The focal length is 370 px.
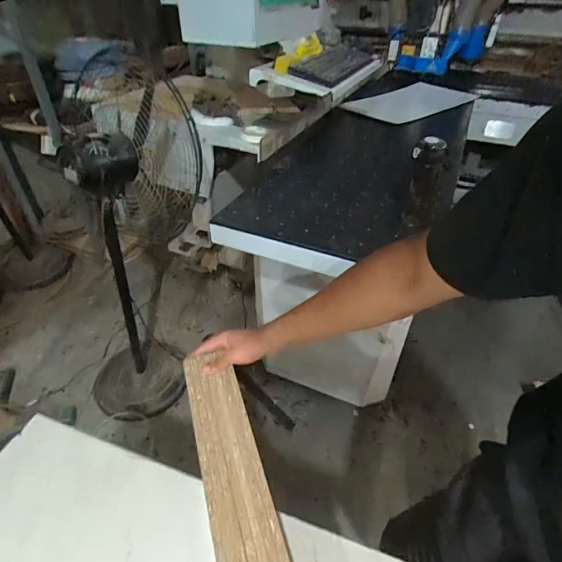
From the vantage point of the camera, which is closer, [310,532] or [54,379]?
[310,532]

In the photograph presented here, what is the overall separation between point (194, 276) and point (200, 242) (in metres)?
0.327

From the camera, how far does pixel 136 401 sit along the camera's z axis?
158.4 centimetres

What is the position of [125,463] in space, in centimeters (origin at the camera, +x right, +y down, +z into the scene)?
(-25.3, 29.7, 61.0)

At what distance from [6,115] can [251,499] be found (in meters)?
2.257

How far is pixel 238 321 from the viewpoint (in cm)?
203.9

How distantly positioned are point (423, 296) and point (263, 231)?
2.056 ft

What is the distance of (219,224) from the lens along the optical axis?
1036 mm

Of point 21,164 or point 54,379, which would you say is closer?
point 54,379

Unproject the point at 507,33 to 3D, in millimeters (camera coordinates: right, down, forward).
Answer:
(1211, -1328, 2005)

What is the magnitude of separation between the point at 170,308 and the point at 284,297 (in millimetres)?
984

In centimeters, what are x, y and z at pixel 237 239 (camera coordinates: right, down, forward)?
(-12.1, -11.6, 104.9)

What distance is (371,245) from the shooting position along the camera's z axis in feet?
3.229

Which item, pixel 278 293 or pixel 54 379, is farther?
pixel 54 379

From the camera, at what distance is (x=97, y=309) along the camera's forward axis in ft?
6.758

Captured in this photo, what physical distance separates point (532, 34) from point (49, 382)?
3.071 meters

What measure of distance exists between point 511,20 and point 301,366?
2.071 meters

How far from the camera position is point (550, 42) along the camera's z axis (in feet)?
7.015

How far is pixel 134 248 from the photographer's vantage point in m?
1.907

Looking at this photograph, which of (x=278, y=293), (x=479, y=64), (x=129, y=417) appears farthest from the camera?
(x=479, y=64)

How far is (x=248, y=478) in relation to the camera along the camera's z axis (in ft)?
1.753

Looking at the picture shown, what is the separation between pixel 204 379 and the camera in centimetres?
66.9

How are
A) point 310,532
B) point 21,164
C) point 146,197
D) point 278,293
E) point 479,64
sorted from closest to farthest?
point 310,532 → point 146,197 → point 278,293 → point 479,64 → point 21,164
